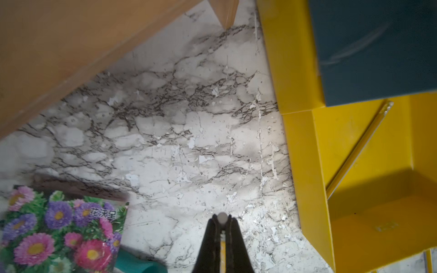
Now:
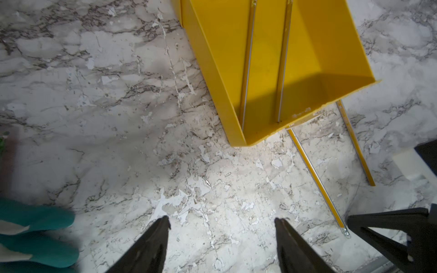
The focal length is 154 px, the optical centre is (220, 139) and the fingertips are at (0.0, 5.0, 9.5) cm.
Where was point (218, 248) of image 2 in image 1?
out of view
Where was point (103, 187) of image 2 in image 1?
[189, 251]
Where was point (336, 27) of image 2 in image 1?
out of view
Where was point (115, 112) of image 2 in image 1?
[206, 189]
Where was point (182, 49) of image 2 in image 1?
[273, 133]
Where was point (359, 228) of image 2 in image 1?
out of view
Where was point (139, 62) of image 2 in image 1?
[233, 144]
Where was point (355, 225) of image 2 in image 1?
out of view
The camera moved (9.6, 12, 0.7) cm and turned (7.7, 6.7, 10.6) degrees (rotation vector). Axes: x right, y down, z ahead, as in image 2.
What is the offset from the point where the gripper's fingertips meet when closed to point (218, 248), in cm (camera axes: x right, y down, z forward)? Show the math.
Same point in image 1: out of view, so can't triangulate
Depth by eye ≈ 19.0 cm
Right of the camera ≈ -0.2 cm
Down from the camera ≈ 12.7 cm
Offset = (right, down, depth) − fingertips = (-0.2, 12.7, 19.0) − (0.0, 5.0, 9.5) = (-0.2, 7.7, 9.5) cm
Between the fingers? no
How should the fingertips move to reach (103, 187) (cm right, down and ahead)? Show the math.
Same point in image 1: (189, 251)
Lens distortion: small
With the camera's turn undone = (189, 251) rotated by (-7.7, -6.7, -10.6) degrees = (191, 296)
Disparity in y = 296 − 187 = 109 px
Pixels from centre = 296 − 139 = 157 px
Depth = (focal length × move down − pixels from centre × move ahead) / disparity = (154 × 12 − 157 × 0.7) / 109 = (1848 − 109.9) / 109 = 1738.1 / 109 = 15.9 cm
Right of the camera ≈ -12.1 cm
Down from the camera ≈ 4.7 cm
Offset = (right, down, depth) − fingertips = (-12.1, 4.7, 15.9) − (0.0, 5.0, 9.5) = (-12.1, -0.3, 6.4) cm
Between the fingers? no
